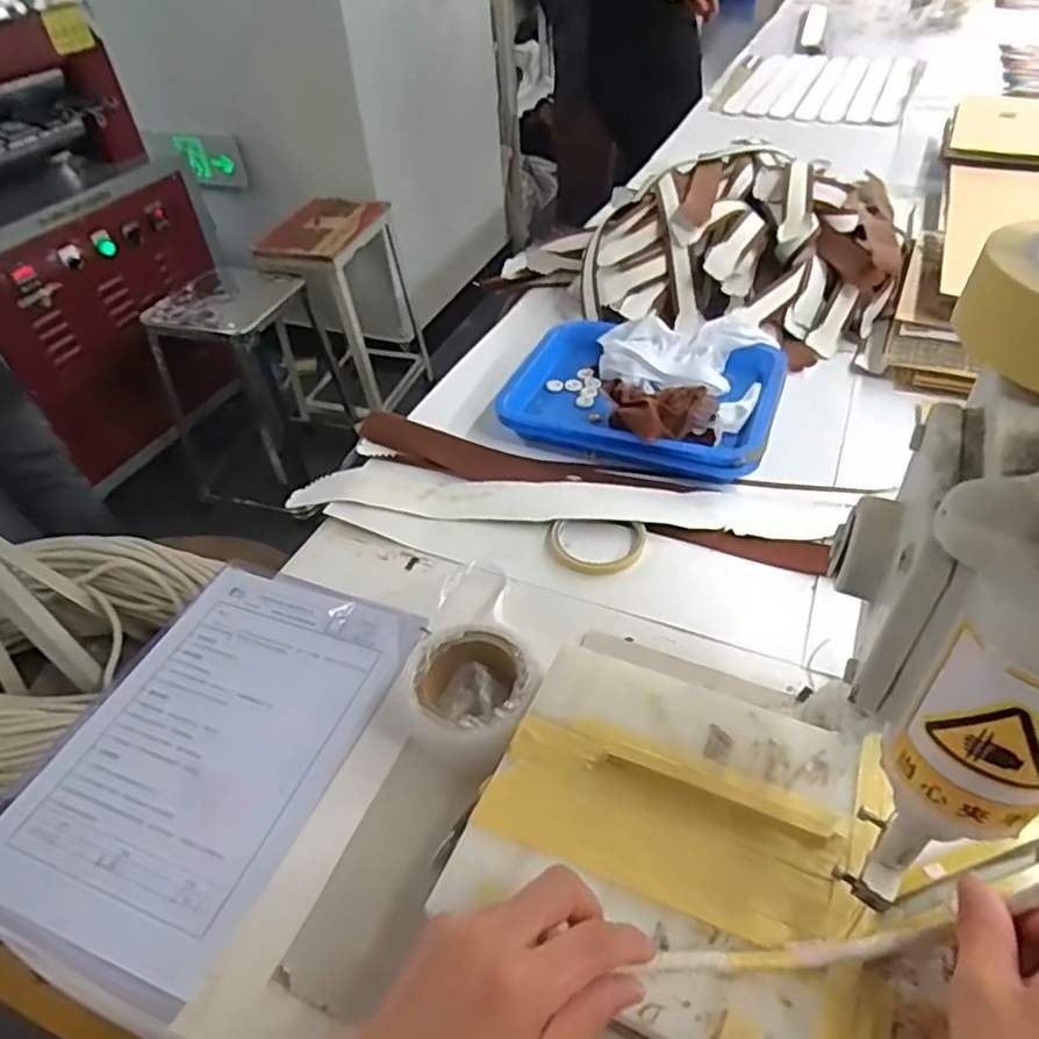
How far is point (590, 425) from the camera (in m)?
0.763
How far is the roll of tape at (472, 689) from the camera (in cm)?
53.2
